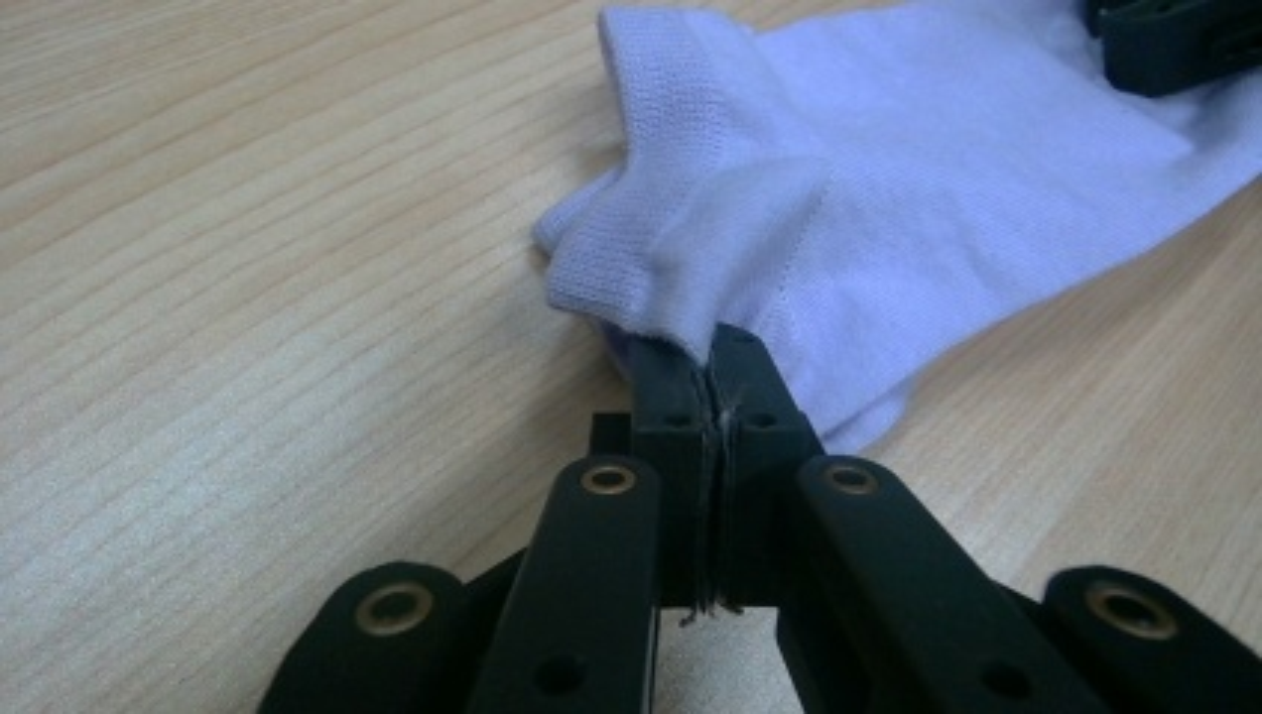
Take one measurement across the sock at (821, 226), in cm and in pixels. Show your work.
Physical size ≈ 12.9 cm
Opposite edges: (537, 226), (1183, 226)
Size in the image = 1183 - 537 = 646 px
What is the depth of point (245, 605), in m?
0.096
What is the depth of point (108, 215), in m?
0.116
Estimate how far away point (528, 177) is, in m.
0.134
